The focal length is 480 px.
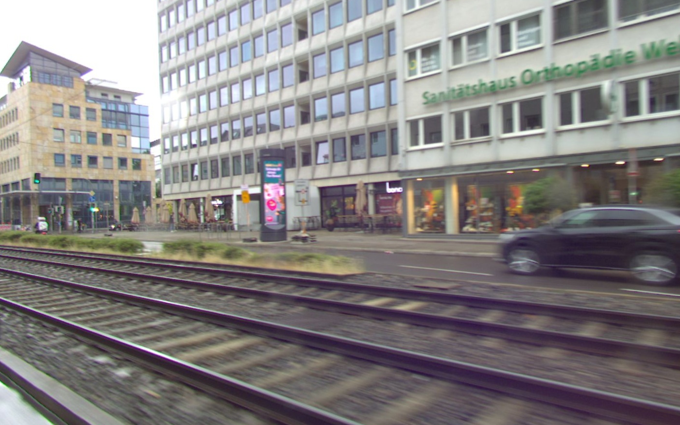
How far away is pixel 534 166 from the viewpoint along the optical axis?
61.8ft

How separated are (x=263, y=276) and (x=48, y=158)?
219ft

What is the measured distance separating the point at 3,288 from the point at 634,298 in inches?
518

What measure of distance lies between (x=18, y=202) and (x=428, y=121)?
66.9m

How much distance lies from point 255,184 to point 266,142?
3856mm

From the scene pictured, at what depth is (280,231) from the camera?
2522 cm

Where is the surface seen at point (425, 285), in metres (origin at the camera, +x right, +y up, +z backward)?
(1.70, -1.42, -9.57)

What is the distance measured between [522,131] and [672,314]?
566 inches

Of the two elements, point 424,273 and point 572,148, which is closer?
point 424,273

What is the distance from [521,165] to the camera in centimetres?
1936

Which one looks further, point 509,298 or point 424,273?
point 424,273

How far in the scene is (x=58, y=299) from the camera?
9.85 metres

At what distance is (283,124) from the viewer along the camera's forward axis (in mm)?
41043

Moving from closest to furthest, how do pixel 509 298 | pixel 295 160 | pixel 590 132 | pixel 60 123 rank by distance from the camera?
pixel 509 298, pixel 590 132, pixel 295 160, pixel 60 123

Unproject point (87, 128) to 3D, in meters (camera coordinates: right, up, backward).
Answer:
(-35.88, 11.58, -70.16)

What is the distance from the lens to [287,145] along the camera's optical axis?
40442 millimetres

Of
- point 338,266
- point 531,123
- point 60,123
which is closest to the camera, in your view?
point 338,266

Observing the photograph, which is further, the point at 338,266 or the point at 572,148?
the point at 572,148

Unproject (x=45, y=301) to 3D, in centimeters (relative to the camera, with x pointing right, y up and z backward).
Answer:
(-568, -168, -955)

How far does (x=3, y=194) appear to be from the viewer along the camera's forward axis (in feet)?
246

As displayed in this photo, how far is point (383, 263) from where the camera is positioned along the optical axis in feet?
50.0

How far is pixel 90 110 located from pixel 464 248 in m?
67.9

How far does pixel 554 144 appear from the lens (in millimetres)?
18649
